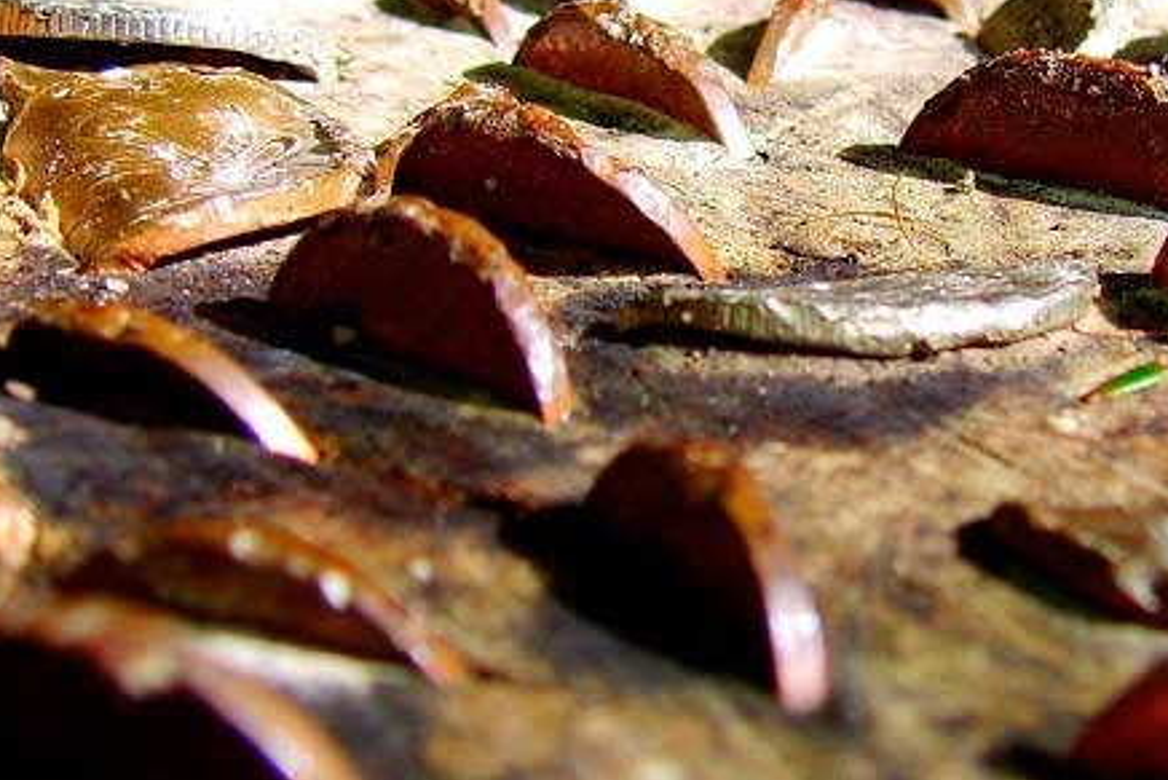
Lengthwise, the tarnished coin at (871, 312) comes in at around 2.2 cm.
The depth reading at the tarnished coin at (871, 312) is 17.0 cm.
